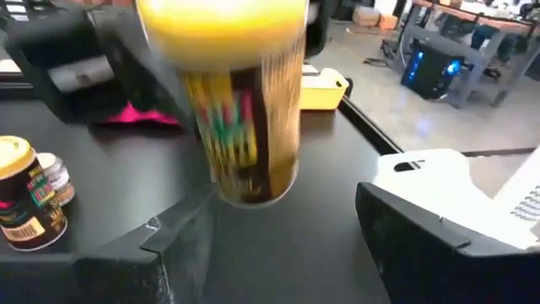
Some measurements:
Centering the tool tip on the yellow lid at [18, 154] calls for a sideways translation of 223 millimeters to the left.
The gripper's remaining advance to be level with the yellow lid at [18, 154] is 119 millimeters.
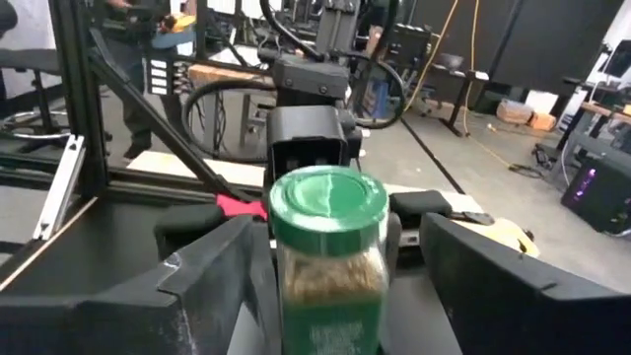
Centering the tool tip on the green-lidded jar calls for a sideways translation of 6 millimeters to the left.
